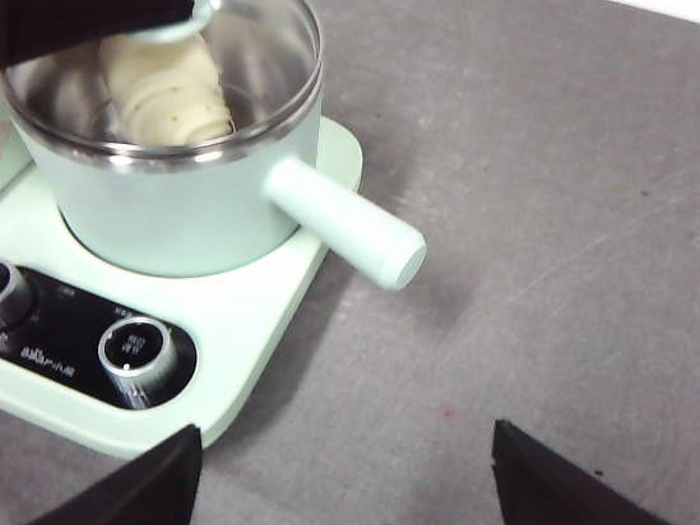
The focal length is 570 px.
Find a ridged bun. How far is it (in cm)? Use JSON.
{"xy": [172, 89], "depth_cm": 29.3}
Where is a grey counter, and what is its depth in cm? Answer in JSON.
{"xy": [566, 256], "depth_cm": 41.9}
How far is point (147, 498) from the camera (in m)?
0.094
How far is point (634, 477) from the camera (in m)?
0.332
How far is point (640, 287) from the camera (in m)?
0.409
